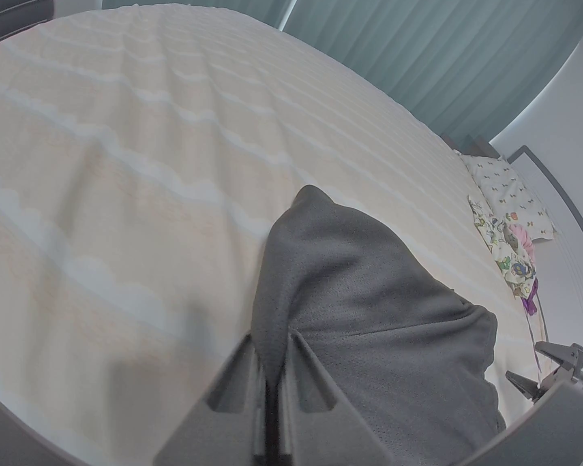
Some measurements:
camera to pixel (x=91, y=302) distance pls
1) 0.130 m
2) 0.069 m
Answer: 2)
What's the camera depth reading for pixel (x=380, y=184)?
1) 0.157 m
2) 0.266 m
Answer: 2)
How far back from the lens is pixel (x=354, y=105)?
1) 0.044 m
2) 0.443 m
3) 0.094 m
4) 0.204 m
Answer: 2)
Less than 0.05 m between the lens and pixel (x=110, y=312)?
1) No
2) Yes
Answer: 1)
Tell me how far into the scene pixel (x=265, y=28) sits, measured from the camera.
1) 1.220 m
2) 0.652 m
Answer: 2)
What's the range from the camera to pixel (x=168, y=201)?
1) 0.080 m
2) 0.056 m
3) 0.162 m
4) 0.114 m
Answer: 4)
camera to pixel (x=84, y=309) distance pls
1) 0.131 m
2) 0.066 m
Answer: 2)
